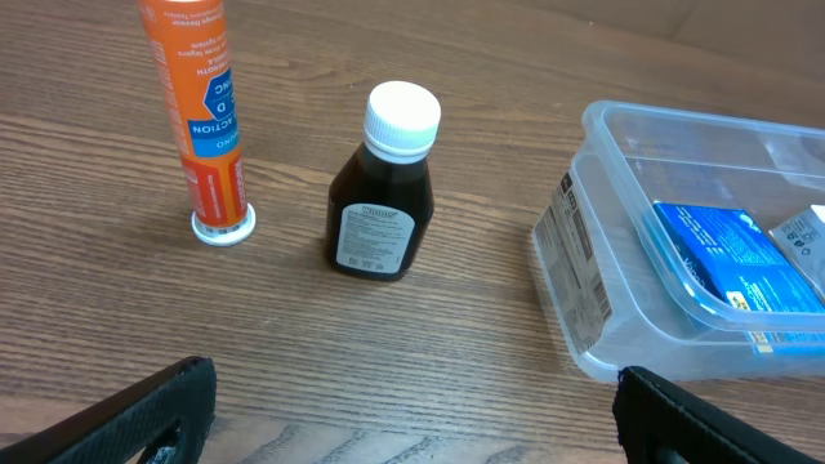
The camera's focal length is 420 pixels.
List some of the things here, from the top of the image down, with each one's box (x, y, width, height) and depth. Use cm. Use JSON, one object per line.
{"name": "orange tube", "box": [138, 0, 117, 246], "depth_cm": 14.7}
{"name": "brown bottle", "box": [326, 81, 115, 200], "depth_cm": 19.0}
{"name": "clear plastic container", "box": [538, 102, 287, 280], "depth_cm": 19.6}
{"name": "blue medicine box", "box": [654, 202, 171, 151], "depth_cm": 23.8}

